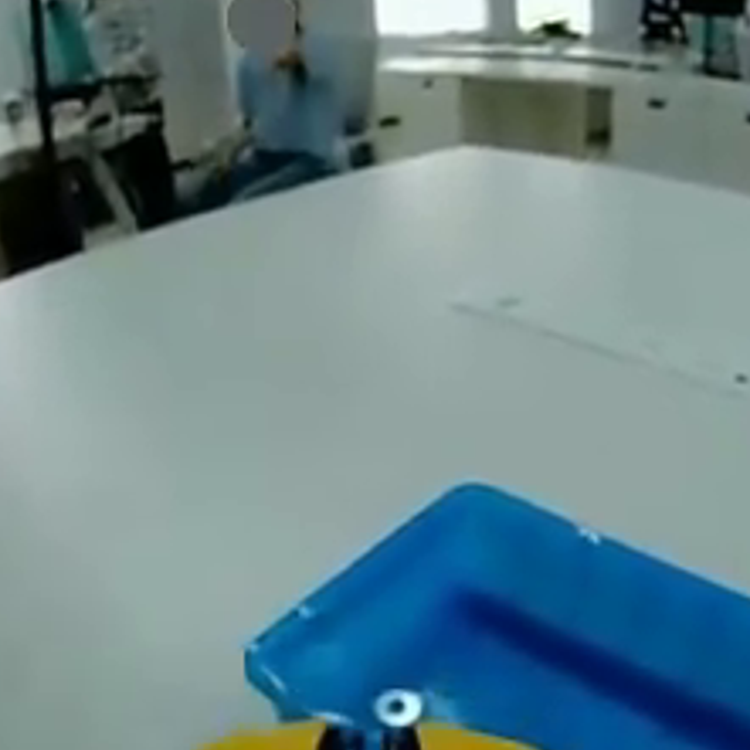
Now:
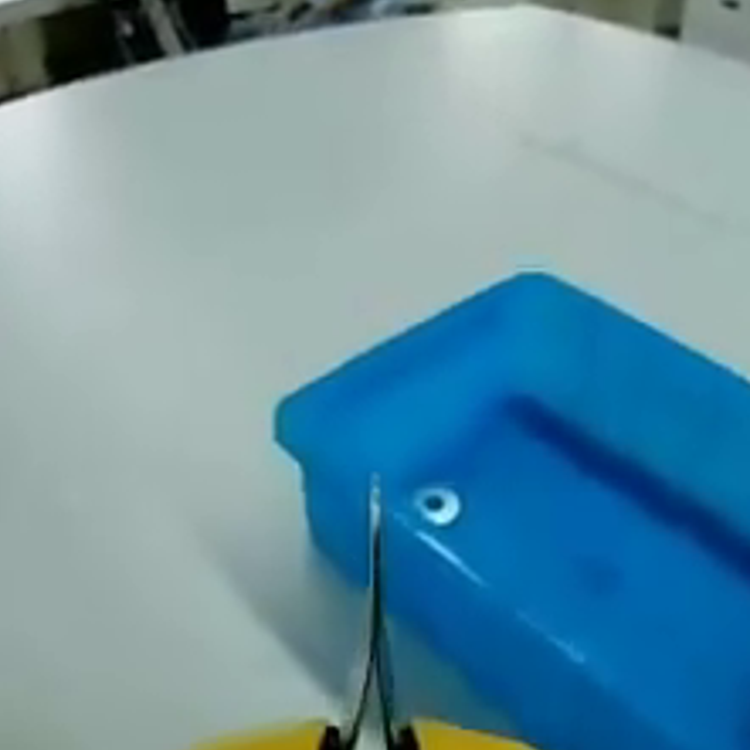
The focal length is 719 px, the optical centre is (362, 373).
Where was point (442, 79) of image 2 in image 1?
[383, 245]
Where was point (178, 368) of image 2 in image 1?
[155, 589]
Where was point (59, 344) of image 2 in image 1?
[42, 568]
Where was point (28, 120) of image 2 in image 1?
out of view
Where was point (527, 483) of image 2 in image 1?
[483, 675]
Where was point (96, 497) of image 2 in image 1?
[95, 720]
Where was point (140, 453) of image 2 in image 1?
[130, 676]
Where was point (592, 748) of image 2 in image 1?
out of view
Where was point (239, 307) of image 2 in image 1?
[205, 522]
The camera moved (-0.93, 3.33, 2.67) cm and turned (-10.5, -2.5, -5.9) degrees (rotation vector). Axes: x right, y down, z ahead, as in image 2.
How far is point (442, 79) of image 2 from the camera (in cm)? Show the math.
In image 1: (383, 245)
Lens distortion: too large to triangulate
Depth by eye ≈ 65.1 cm
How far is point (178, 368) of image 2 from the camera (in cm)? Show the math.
In image 1: (155, 589)
Lens distortion: too large to triangulate
Depth by eye ≈ 29.7 cm
